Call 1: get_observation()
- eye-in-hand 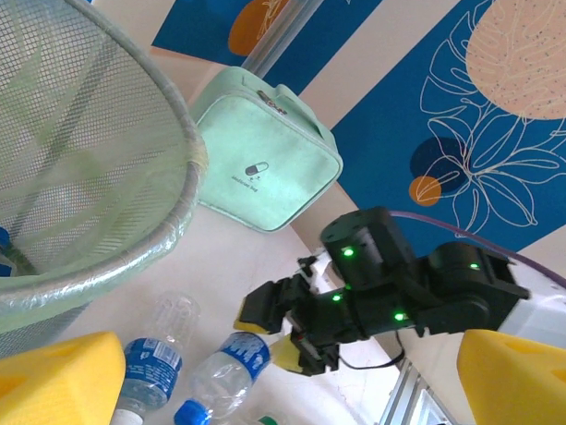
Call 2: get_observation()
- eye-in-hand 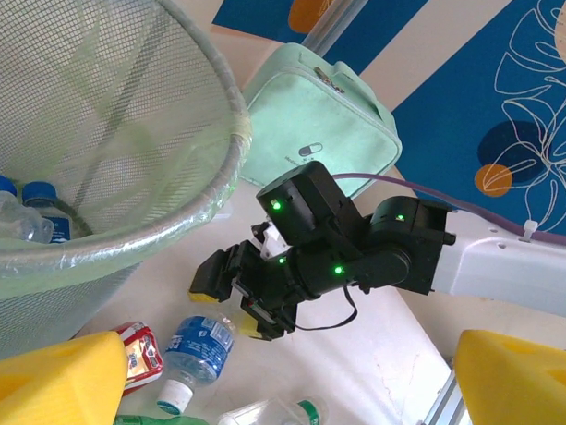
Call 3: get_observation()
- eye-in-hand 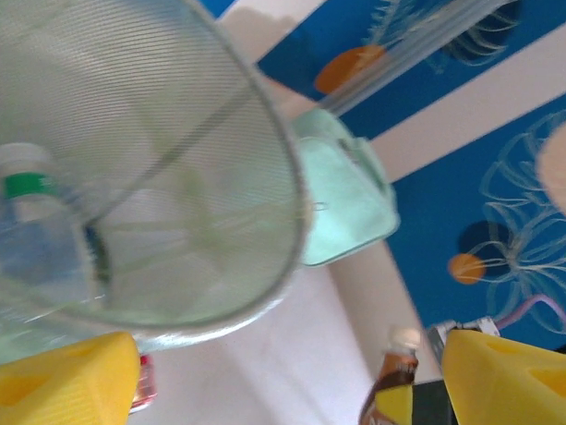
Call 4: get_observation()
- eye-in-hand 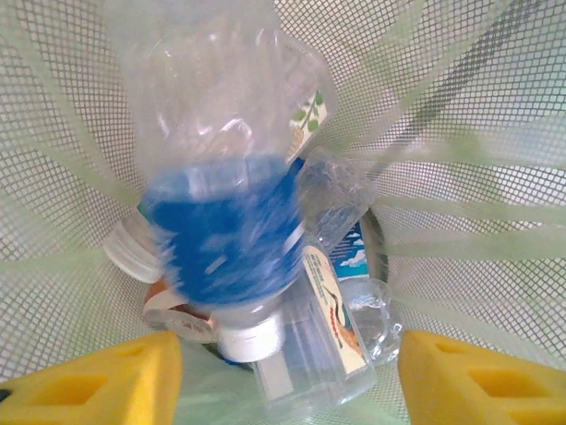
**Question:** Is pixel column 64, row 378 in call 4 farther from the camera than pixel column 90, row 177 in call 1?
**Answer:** No

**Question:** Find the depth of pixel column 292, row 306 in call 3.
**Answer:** 668 mm

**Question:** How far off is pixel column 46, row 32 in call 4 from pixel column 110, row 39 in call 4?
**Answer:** 30 mm

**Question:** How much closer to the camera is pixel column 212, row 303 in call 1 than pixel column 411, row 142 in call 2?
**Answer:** 197 mm

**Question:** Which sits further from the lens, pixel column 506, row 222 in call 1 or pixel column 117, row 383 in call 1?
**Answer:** Pixel column 506, row 222 in call 1

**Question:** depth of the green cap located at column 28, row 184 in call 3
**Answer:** 259 mm

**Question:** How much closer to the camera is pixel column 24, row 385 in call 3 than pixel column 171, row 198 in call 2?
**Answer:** 201 mm

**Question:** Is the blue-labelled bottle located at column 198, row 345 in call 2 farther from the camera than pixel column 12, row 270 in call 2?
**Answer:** Yes

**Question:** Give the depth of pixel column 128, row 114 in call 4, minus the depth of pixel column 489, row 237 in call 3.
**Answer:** -497 mm

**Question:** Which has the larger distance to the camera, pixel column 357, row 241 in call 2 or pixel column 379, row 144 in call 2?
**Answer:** Pixel column 379, row 144 in call 2

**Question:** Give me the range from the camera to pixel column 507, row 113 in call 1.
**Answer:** 628 mm

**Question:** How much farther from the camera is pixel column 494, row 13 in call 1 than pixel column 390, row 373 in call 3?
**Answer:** 265 mm

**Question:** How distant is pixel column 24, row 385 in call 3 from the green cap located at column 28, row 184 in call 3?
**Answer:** 235 mm

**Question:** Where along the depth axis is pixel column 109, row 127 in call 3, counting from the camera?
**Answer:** 345 mm

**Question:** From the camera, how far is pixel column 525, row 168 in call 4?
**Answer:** 185 mm

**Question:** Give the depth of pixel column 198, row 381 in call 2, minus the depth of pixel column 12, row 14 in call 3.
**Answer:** 131 mm

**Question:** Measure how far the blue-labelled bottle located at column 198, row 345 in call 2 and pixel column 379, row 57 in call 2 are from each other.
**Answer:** 655 mm

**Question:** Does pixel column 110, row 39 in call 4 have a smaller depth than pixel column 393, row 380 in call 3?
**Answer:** Yes

